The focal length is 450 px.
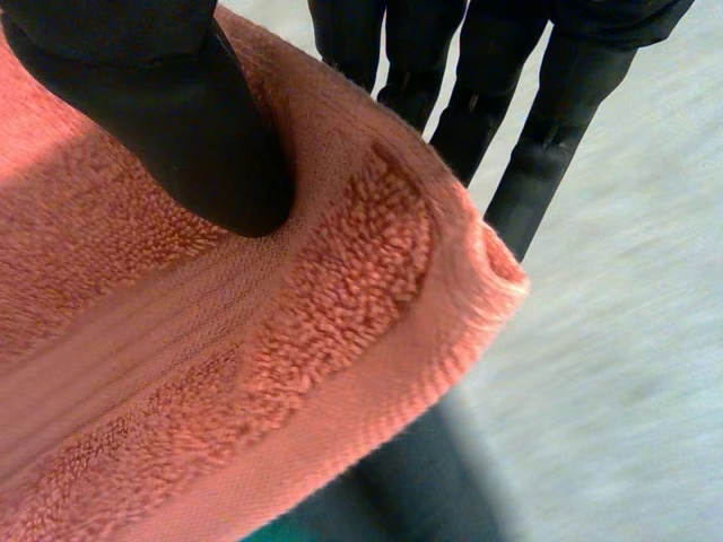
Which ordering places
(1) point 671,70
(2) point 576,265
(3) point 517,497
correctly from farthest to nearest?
(3) point 517,497 > (2) point 576,265 > (1) point 671,70

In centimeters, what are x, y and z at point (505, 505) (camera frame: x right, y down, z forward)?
(22.8, 36.8, 68.2)

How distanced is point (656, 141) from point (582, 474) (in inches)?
17.80

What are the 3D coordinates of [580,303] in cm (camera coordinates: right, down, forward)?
(28.1, 4.5, 56.0)

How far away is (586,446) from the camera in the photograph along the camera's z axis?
1.994 feet

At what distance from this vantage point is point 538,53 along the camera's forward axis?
50.3cm

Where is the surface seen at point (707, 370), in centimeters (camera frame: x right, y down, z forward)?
(41.9, 12.4, 52.7)

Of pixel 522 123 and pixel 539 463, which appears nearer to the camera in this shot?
pixel 522 123

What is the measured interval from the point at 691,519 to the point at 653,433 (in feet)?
0.436

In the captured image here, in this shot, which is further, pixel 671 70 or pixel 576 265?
pixel 576 265

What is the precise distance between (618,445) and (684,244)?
0.280 m

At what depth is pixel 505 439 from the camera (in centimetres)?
65.1

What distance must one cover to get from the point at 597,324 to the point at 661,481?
0.768 feet

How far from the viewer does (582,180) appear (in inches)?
20.52

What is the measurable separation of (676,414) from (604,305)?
167 mm

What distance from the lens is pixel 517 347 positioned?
60.5 cm

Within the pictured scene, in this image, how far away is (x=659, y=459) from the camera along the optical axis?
1.889ft

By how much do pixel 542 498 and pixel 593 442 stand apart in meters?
0.127

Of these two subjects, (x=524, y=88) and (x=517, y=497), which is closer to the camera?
(x=524, y=88)

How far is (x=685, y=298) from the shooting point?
20.27 inches

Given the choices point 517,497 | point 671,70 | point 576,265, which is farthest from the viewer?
point 517,497

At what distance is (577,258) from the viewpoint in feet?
1.791

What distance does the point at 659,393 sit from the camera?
55.4 centimetres
